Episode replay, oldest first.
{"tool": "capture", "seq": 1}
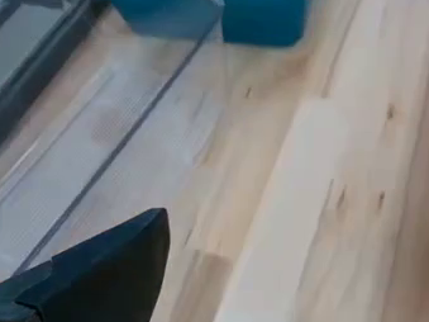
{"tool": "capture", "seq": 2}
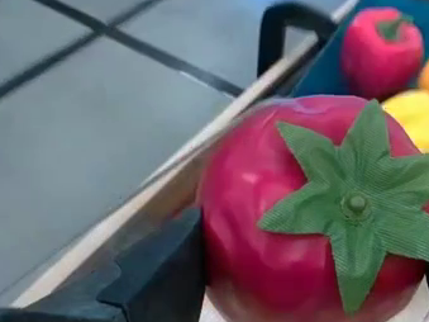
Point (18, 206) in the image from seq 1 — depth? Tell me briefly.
Somewhere near 33.4 centimeters.

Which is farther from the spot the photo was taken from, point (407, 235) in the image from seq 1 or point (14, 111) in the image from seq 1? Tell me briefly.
Farther: point (14, 111) in the image from seq 1

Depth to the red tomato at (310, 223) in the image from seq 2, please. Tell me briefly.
About 8.4 centimeters from the camera.

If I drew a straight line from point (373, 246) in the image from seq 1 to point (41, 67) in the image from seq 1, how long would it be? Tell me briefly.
~32.3 centimeters

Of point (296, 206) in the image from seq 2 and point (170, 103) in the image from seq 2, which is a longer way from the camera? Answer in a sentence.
Point (170, 103) in the image from seq 2 is the more distant one.

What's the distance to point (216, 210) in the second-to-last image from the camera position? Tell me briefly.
Roughly 29.6 centimeters.

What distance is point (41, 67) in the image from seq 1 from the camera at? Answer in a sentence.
It's 39.3 centimeters away.

